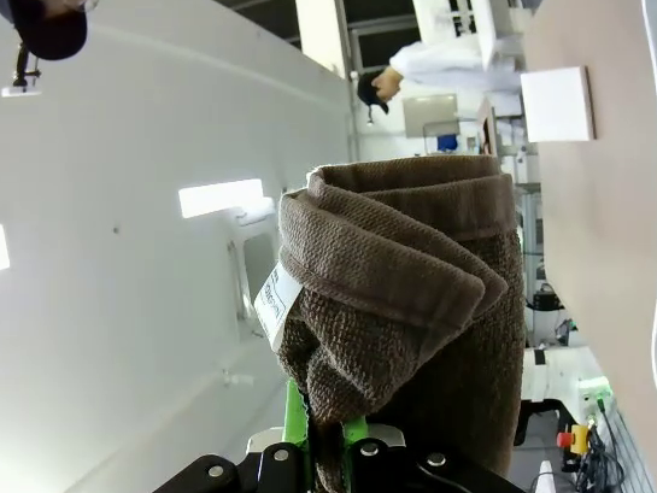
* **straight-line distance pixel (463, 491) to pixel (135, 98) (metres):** 2.43
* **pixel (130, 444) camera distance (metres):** 1.89
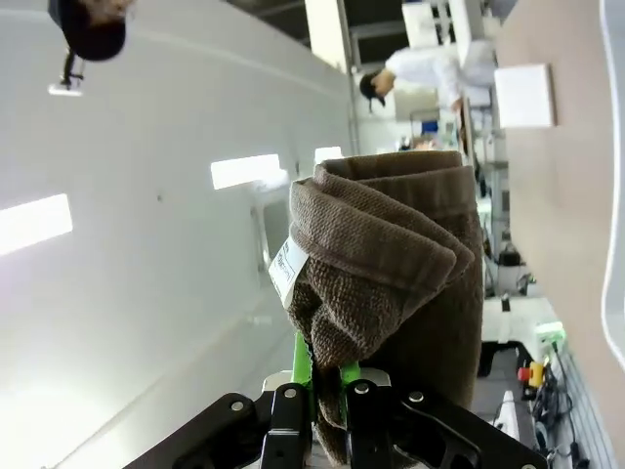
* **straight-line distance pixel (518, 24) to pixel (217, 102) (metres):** 2.29
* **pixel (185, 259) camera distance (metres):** 2.18
